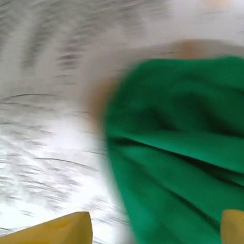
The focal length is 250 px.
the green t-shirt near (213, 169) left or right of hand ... right
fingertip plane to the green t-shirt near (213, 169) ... 61 mm
